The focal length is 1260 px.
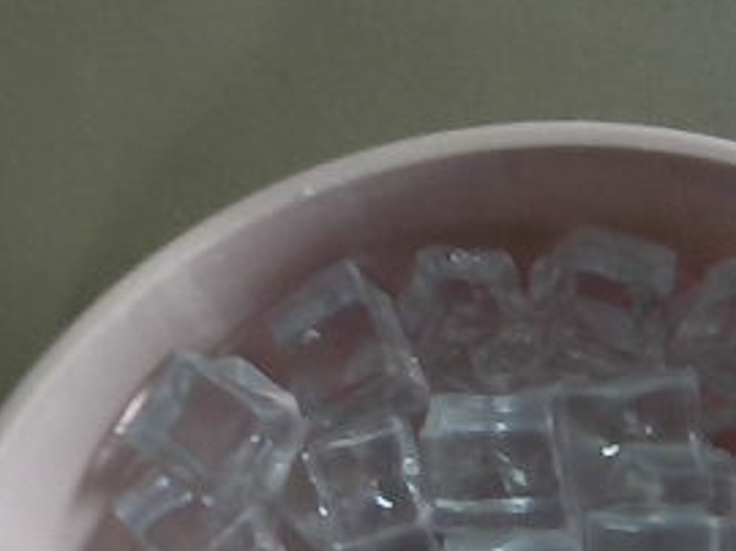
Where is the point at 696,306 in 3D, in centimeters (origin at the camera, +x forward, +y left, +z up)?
(22.3, -5.7, -0.5)

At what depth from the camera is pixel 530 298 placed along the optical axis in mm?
233

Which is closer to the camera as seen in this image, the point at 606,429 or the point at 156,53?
the point at 606,429

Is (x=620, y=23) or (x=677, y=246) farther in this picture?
(x=620, y=23)

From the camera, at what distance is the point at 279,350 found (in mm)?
231

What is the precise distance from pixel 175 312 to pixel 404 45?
0.11m

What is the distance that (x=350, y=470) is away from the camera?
0.23m

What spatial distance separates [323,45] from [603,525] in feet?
0.41

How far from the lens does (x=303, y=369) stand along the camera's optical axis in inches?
9.08

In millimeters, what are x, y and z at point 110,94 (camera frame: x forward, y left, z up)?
(282, 58, 41)

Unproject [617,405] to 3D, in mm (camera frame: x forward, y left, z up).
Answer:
(222, -43, -23)

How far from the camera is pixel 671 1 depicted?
0.28m

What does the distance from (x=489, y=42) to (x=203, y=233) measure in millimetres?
123

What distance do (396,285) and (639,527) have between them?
6.0cm

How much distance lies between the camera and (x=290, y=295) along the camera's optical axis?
0.756 ft

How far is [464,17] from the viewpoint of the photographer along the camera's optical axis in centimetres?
28.3

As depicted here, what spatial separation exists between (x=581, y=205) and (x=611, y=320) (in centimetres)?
2.6

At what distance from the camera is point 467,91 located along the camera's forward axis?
28.3 cm

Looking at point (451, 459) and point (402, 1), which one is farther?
point (402, 1)

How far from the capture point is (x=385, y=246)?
0.747 feet

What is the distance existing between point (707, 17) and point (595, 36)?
0.03 meters
